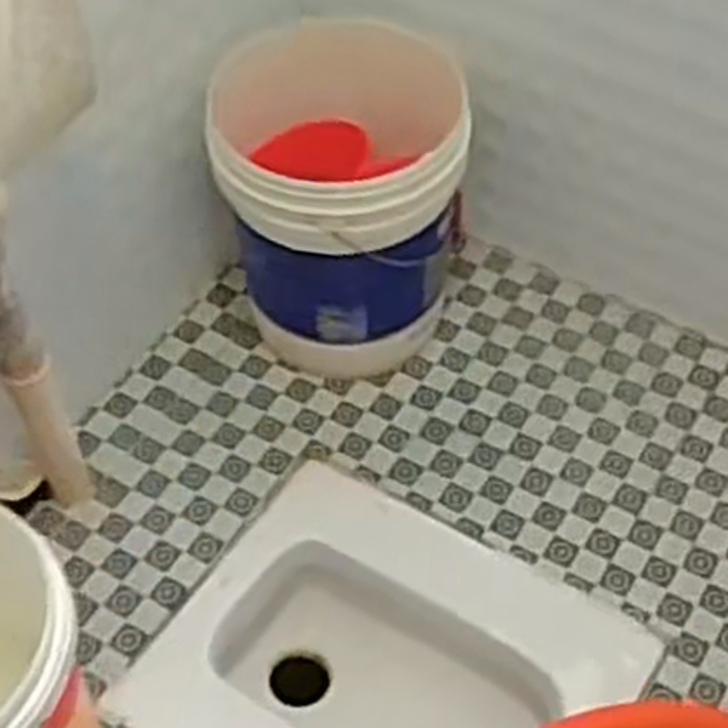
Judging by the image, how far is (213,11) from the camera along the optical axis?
1.573m

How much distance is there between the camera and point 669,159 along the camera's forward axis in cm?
168.4

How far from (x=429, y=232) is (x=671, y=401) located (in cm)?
43.3

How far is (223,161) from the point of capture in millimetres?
1459

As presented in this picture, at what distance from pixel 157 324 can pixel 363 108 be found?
40.8cm

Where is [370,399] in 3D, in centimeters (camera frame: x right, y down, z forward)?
(0.9, 5.0, 172.2)

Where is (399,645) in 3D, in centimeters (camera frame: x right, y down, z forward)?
(4.7, 37.2, 162.5)

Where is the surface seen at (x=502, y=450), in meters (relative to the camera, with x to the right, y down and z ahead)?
(0.185, 0.115, 1.650)

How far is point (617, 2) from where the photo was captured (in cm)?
156.4

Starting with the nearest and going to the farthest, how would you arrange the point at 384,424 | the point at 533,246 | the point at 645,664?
the point at 645,664 → the point at 384,424 → the point at 533,246

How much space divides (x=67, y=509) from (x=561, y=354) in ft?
2.321

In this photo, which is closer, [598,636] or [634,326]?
[598,636]

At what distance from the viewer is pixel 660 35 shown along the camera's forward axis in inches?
61.79

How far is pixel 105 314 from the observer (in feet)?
5.414

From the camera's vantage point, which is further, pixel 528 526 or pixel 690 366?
pixel 690 366

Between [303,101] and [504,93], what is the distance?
272 mm

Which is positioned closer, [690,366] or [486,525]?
[486,525]

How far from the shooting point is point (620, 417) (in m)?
1.678

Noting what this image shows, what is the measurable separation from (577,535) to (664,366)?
31.9 cm

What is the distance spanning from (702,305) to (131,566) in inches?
34.51

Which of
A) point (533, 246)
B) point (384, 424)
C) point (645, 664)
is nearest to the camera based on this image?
point (645, 664)

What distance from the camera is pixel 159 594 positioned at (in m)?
1.523

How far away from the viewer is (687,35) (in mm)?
1551
